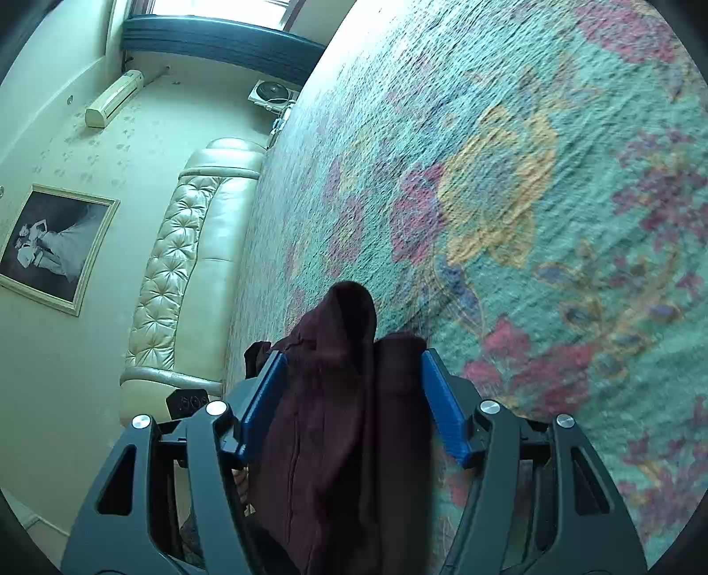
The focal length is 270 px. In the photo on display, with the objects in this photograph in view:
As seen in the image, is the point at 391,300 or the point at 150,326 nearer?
the point at 391,300

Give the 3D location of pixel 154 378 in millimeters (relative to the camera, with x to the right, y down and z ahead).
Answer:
(-898, 405, 929)

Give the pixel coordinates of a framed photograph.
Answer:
(53, 248)

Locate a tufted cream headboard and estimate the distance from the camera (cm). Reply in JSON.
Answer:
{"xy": [186, 248], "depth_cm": 123.0}

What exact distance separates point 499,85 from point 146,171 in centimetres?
221.3

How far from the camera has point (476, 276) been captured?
0.100 m

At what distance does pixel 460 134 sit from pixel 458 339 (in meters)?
0.101

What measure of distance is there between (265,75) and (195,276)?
90.68 inches

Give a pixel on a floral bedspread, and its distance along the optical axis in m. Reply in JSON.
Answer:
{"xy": [553, 177], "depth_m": 0.070}

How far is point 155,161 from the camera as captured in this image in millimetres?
1470

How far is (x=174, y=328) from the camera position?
106.4 cm

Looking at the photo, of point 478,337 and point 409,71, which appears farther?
point 409,71

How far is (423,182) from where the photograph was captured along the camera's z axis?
0.456 feet

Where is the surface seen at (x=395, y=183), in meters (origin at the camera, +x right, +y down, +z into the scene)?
(0.027, -0.068, 0.167)

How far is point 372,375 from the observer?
0.405 feet

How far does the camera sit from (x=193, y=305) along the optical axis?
112.9 cm

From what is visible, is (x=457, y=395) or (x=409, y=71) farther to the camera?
(x=409, y=71)

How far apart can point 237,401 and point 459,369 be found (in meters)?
0.084

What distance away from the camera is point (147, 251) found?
1329mm

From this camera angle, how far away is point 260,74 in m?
2.036
